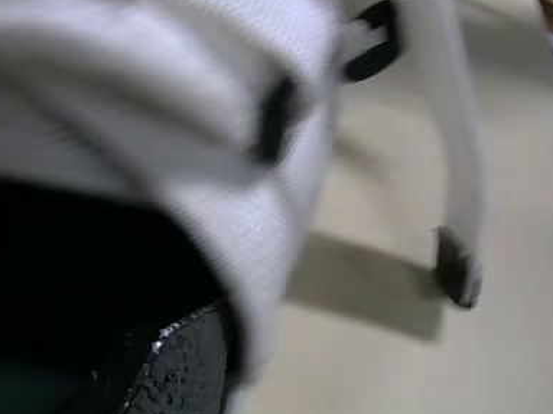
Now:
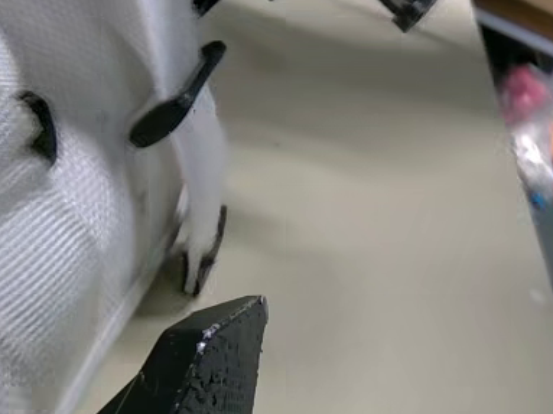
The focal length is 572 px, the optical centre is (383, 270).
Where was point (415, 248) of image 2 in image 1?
[504, 193]
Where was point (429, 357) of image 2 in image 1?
[525, 282]
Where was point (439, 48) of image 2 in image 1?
[509, 24]
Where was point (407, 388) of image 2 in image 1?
[510, 306]
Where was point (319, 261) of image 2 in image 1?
[426, 195]
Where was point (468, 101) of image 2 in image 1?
[538, 72]
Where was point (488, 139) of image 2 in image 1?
out of view
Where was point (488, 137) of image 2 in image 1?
out of view
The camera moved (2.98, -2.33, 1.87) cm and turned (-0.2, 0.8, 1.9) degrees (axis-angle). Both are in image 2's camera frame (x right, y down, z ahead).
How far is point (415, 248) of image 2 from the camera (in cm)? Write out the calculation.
Match in image 1: (504, 193)
Lens distortion: small
Corrected for the turn = (504, 193) rotated by (0.2, -0.8, -1.9) degrees = (493, 187)
Shift in x = 493 - 415 = 78 px
Pixels from centre = 493 - 383 = 110 px
Depth = (focal length * move right - pixels from centre * move ahead) / shift = (572 * 2.98 - 110 * 1.87) / 78 = (1704.56 - 205.7) / 78 = 1498.86 / 78 = 19.2 cm
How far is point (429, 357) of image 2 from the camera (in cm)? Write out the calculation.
Match in image 1: (525, 282)
Lens distortion: small
Corrected for the turn = (525, 282) rotated by (0.2, -0.8, -1.9) degrees = (517, 275)
Shift in x = 517 - 429 = 88 px
Pixels from centre = 517 - 383 = 134 px
Depth = (focal length * move right - pixels from centre * move ahead) / shift = (572 * 2.98 - 134 * 1.87) / 88 = (1704.56 - 250.58) / 88 = 1453.98 / 88 = 16.5 cm
